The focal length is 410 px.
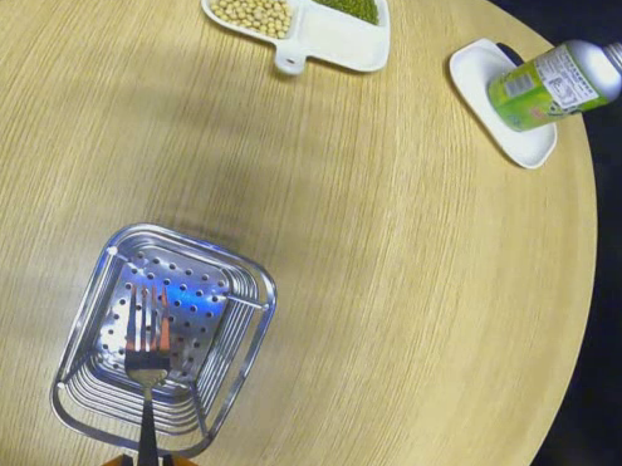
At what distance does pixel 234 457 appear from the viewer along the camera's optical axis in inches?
9.20

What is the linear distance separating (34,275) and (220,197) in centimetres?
13.4

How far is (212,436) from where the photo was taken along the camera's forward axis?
0.731 feet

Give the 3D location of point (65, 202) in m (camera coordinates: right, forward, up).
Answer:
(-0.152, 0.228, 0.027)

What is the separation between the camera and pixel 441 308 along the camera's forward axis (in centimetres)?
29.3

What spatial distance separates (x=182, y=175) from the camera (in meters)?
0.25

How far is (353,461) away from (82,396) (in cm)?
20.1

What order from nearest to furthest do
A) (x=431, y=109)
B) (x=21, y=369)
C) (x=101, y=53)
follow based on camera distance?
(x=21, y=369), (x=101, y=53), (x=431, y=109)

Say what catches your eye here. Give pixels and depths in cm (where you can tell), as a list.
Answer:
- small white dish [473, 92]
- wire cutlery holder [89, 416]
- bottle [561, 83]
- wooden table [416, 303]: 28.7 cm

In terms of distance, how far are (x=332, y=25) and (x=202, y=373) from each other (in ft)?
1.04

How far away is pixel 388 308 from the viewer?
0.917ft

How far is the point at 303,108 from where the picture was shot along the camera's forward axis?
287mm

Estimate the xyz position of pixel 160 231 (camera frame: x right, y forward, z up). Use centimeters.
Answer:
(-9.0, 23.6, 0.2)

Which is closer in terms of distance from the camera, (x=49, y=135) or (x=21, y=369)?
(x=21, y=369)

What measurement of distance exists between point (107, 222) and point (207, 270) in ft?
0.24

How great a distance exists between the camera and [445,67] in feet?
1.13

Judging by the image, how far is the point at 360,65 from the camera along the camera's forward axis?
0.30 m

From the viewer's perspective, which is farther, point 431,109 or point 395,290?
point 431,109
